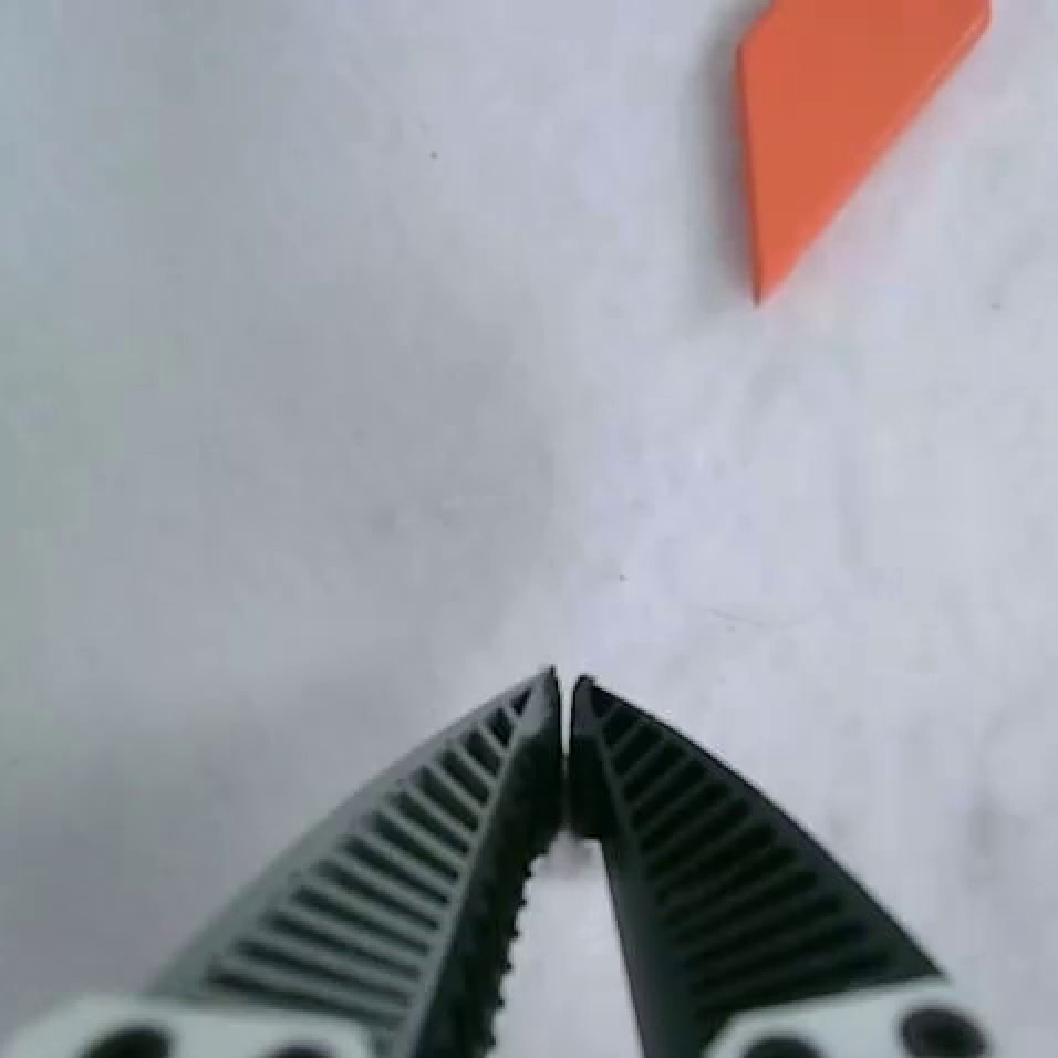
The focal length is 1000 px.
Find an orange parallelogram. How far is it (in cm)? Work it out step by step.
Location: (851, 111)
Edges: (740, 42), (882, 158)
Apparent size = √((882 − 740)² + (158 − 42)²) = 183 px
True size ≈ 2.5 cm
Depth = focal length × true size / apparent size = 1000 × 2.5 / 183 = 13.7 cm
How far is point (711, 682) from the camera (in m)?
0.15
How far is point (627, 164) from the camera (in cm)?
14.8
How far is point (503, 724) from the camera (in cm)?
11.7
